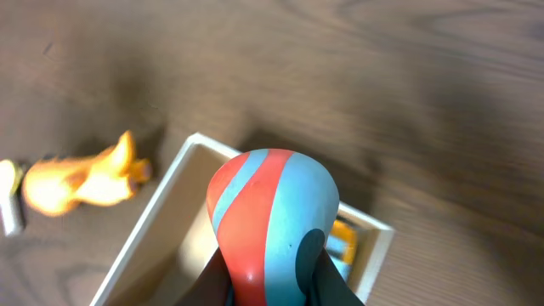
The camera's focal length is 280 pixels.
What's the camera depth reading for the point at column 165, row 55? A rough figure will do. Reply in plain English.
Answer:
About 411 millimetres from the camera.
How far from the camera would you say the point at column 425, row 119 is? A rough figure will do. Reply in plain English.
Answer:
Close to 325 millimetres.
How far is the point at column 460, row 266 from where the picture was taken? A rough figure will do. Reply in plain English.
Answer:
I'd estimate 278 millimetres.
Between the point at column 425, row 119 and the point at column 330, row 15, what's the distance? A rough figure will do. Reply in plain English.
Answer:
The distance is about 192 millimetres.
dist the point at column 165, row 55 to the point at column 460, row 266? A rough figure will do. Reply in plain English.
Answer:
About 456 millimetres apart.
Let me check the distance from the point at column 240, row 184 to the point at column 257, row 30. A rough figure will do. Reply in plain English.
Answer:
It comes to 370 millimetres.
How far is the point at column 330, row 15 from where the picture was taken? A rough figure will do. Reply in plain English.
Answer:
Around 386 millimetres.
